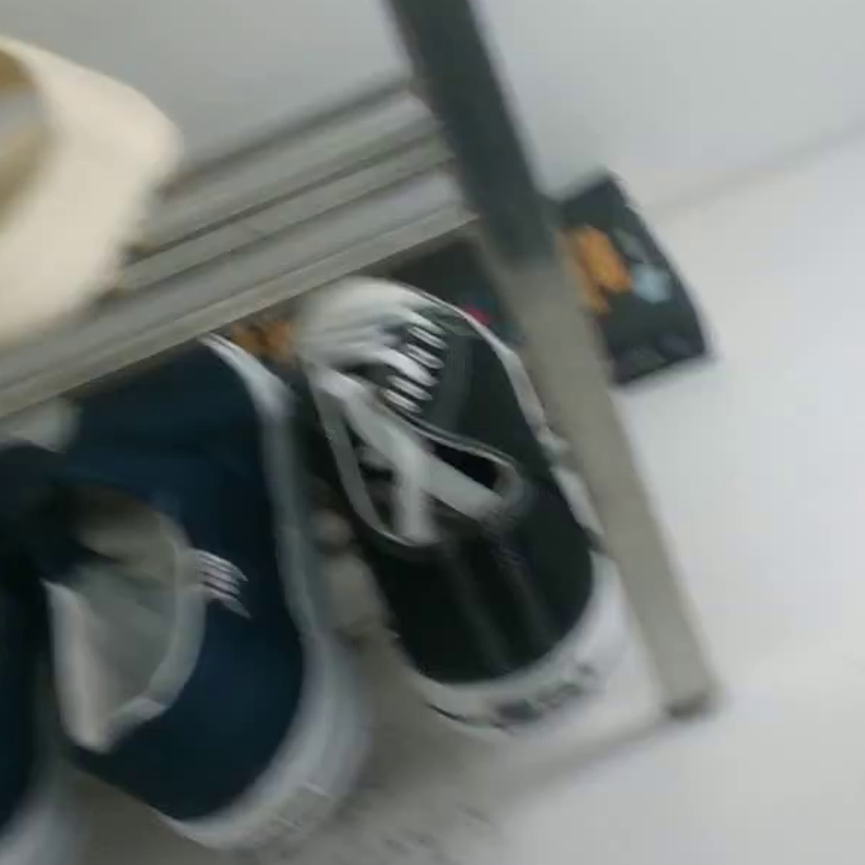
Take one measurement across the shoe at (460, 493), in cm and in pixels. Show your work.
True size ≈ 7.0 cm
Edges: (359, 542), (561, 446)
Size in the image = √((561 - 359)² + (542 - 446)²) = 224 px
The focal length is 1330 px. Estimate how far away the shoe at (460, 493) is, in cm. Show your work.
Depth = focal length × true size / size in the image = 1330 × 7.0 / 224 = 41.6 cm
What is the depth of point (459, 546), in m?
0.379
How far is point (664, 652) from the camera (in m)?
0.455
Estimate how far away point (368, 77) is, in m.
0.728
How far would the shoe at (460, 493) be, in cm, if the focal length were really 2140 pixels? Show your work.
Depth = focal length × true size / size in the image = 2140 × 7.0 / 224 = 66.9 cm
